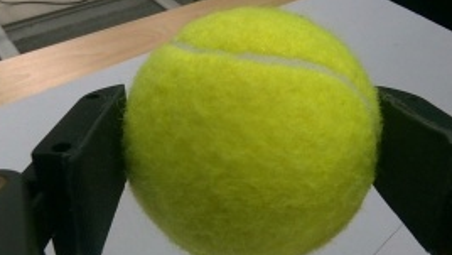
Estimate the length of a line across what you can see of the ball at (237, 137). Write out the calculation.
Real span ≈ 6.7 cm
Edge pixels: (125, 137), (380, 137)
Span in the image = 380 − 125 = 255 px
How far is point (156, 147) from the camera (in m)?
0.090
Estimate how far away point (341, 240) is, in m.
0.268
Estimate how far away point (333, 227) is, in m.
0.092
